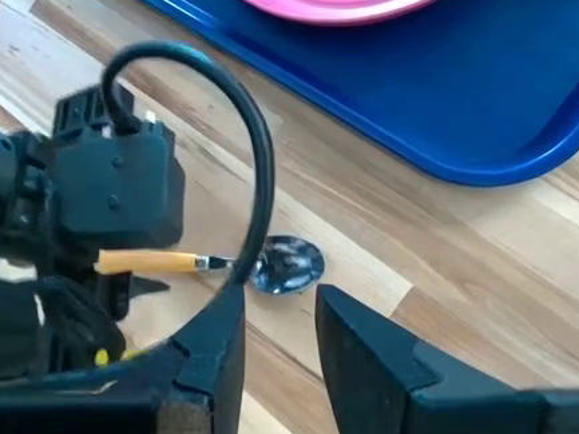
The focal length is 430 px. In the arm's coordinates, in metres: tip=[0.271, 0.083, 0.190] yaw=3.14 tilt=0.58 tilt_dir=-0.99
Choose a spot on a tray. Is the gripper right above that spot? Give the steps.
Tray: at (480, 82)
Going straight down, the gripper lands at: (360, 287)
Error right in the image ≈ 0.083 m
Error up in the image ≈ 0.137 m
Image right, in the arm's axes = (cos(yaw), sin(yaw)) = (cos(3.14), sin(3.14)) = (-1.000, 0.002)
Image up, in the arm's axes = (-sin(yaw), cos(yaw)) = (-0.002, -1.000)
Move = error right × image right + error up × image up = 0.083 × (-1.000, 0.002) + 0.137 × (-0.002, -1.000) = (-0.083, -0.137) m
Target = tip + move = (0.271, 0.083) + (-0.083, -0.137) = (0.188, -0.054) m
Length of the move = √((-0.083)² + (-0.137)²) = 0.160 m
Lined up (within 0.02 m)? 0.160 ≥ 0.02, so no
